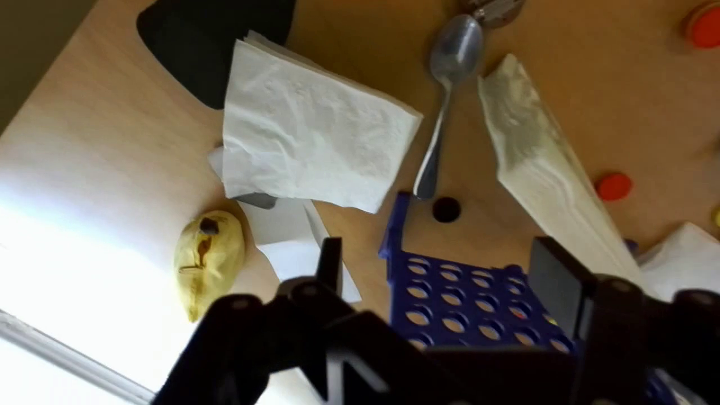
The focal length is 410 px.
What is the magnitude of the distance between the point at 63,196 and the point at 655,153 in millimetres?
656

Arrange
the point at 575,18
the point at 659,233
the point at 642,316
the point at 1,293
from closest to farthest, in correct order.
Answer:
the point at 642,316 → the point at 575,18 → the point at 659,233 → the point at 1,293

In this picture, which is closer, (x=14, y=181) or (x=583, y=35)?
(x=583, y=35)

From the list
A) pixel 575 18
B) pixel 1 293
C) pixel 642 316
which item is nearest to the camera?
pixel 642 316

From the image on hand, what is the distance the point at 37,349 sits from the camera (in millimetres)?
657

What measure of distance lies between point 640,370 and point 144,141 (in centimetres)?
45.5

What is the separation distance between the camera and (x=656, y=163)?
1.362 ft

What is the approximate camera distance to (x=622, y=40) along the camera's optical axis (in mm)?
348

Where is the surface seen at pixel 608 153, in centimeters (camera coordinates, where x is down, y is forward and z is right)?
(-5.1, 40.6, 24.1)

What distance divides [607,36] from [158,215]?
0.49 metres

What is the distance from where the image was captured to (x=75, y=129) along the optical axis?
1.408 feet

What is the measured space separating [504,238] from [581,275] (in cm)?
35.2

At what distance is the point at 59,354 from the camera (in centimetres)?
67.0

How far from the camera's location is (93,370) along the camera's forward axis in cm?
69.3

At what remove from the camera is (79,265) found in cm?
56.2

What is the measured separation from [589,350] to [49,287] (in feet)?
2.37

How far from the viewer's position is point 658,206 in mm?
437

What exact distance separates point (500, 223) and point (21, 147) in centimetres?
53.2

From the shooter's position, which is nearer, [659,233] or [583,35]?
[583,35]

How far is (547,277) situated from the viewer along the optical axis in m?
0.15

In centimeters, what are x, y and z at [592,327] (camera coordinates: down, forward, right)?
(2.8, 9.5, 5.3)

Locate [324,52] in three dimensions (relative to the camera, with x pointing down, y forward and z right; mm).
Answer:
(-132, 355, -33)
